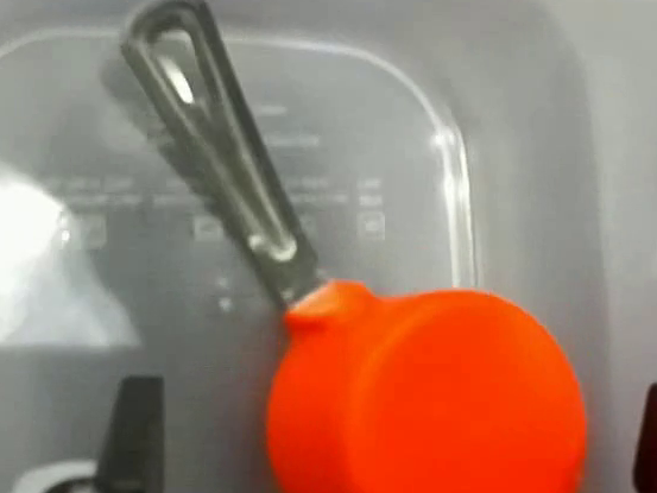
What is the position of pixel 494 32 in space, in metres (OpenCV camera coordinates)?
(0.040, -0.052, 0.224)

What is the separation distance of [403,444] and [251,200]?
67 millimetres

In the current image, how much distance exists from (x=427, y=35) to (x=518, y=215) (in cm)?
5.0

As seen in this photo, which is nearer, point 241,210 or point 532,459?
point 532,459

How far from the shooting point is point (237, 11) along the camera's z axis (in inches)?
8.49

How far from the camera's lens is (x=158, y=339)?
0.194 meters

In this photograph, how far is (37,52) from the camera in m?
0.203

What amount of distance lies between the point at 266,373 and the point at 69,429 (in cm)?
4.6

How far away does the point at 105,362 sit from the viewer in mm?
191

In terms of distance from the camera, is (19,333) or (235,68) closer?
(19,333)

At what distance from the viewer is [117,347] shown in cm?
19.2

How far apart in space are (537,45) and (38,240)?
12.9 cm

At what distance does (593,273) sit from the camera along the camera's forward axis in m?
0.221

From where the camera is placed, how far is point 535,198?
22.4 cm

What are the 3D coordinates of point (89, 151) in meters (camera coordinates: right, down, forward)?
(-0.055, -0.022, 0.199)

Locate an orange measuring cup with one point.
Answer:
(433, 436)

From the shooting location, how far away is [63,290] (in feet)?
0.630
